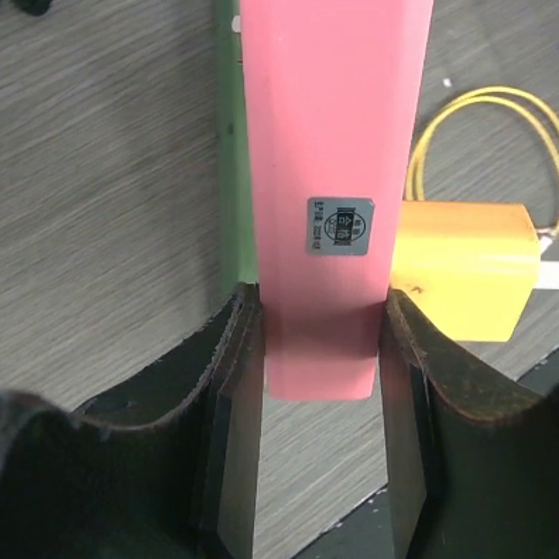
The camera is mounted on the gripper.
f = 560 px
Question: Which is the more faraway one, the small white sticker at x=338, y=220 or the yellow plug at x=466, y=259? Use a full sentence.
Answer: Between the small white sticker at x=338, y=220 and the yellow plug at x=466, y=259, the one lying at greater depth is the yellow plug.

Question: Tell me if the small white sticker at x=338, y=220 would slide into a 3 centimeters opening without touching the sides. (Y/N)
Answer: Y

